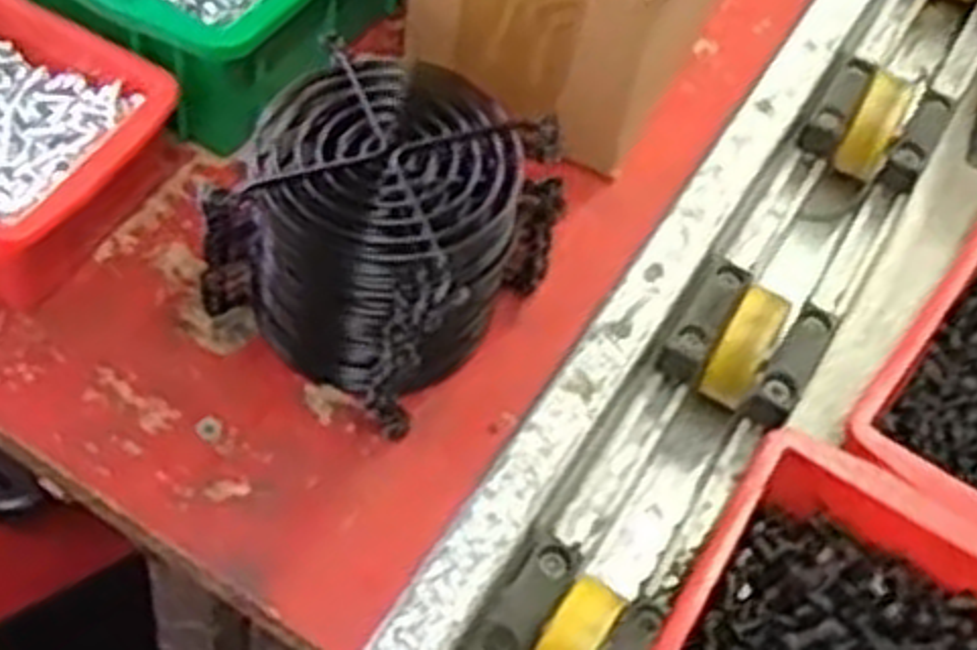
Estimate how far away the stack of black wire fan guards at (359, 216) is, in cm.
48.8
